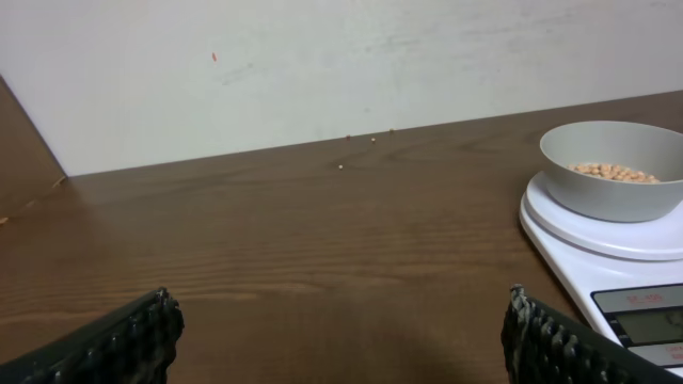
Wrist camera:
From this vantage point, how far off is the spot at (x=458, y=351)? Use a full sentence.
The depth of the spot at (x=458, y=351) is 25.1 cm.

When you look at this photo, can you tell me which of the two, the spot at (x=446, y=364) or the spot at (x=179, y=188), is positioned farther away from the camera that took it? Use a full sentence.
Checking the spot at (x=446, y=364) against the spot at (x=179, y=188), the farther from the camera turns out to be the spot at (x=179, y=188).

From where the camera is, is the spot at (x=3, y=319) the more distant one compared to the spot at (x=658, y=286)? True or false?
True.

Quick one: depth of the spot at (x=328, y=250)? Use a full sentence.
The distance from the camera to the spot at (x=328, y=250) is 36.7 cm.

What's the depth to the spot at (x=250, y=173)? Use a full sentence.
From the lens, the spot at (x=250, y=173) is about 55.2 cm away.

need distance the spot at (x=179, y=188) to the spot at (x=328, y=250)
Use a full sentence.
Measured point to point, the spot at (x=179, y=188) and the spot at (x=328, y=250) are 30.8 cm apart.

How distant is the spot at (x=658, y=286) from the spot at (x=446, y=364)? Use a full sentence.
Going straight from the spot at (x=446, y=364) to the spot at (x=658, y=286) covers 16.3 cm.

